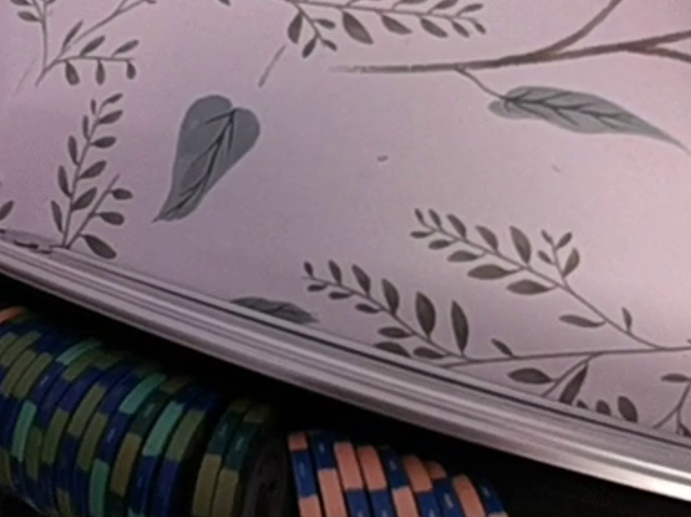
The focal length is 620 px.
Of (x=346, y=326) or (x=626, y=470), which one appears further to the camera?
(x=346, y=326)

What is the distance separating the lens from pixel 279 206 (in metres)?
0.131

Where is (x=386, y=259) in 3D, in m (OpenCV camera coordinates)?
(0.008, 0.000, 0.127)

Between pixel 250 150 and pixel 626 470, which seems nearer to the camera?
pixel 626 470

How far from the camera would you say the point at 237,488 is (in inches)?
3.70

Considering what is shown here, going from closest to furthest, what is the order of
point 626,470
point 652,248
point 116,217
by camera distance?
point 626,470
point 652,248
point 116,217

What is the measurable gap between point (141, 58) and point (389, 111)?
0.061 meters

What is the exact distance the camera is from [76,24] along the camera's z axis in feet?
0.463

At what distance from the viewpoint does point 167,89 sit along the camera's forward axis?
5.36 inches

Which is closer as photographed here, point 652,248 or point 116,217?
point 652,248

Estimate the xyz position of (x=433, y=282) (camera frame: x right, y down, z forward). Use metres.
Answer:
(0.018, 0.005, 0.125)

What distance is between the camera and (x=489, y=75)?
0.398 ft

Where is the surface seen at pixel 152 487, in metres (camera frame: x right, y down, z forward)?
(-0.031, 0.037, 0.092)

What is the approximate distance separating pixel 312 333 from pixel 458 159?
4.7 centimetres

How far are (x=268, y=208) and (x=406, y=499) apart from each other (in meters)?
0.068

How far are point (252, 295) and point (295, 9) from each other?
0.210 feet

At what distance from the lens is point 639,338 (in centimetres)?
11.7

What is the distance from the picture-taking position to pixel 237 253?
0.134 metres

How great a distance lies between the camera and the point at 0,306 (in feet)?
0.372

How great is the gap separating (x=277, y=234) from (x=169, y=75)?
0.046 metres

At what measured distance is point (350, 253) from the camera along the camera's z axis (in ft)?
0.422

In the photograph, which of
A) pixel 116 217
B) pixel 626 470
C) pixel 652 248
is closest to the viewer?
pixel 626 470

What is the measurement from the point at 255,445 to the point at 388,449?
0.022 meters
